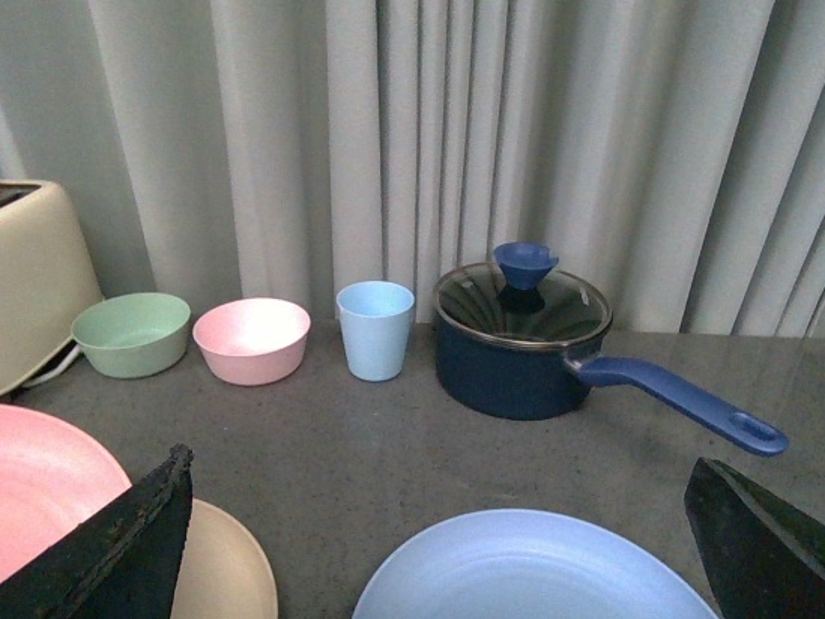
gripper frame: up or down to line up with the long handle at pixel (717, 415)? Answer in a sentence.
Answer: For pointing at the long handle at pixel (717, 415), the required vertical shift in gripper coordinates is down.
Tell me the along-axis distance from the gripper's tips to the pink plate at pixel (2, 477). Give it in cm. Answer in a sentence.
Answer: For the fingertips to be even with the pink plate at pixel (2, 477), the arm must advance 18.2 centimeters.
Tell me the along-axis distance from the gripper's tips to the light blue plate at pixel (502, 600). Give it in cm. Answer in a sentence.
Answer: For the fingertips to be even with the light blue plate at pixel (502, 600), the arm must advance 17.2 centimeters.
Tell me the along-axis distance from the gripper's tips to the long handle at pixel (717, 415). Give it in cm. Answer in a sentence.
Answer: For the fingertips to be even with the long handle at pixel (717, 415), the arm must advance 25.8 centimeters.
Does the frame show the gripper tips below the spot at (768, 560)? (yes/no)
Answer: No.
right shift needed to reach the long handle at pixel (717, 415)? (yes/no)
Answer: yes
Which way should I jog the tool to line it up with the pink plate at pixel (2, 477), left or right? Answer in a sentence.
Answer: Relative to my fingers, the pink plate at pixel (2, 477) is on my left.
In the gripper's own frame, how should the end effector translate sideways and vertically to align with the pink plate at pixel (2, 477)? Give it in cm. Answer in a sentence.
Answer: The sideways and vertical offset from the gripper's axis to the pink plate at pixel (2, 477) is 23.1 centimeters left and 17.1 centimeters down.
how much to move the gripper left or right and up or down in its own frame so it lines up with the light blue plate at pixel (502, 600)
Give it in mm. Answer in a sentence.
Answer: In the gripper frame, pointing the fingers straight at the light blue plate at pixel (502, 600) calls for a shift of 67 millimeters right and 266 millimeters down.
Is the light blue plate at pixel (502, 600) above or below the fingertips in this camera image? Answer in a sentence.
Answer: The light blue plate at pixel (502, 600) appears below the fingertips in the camera image.
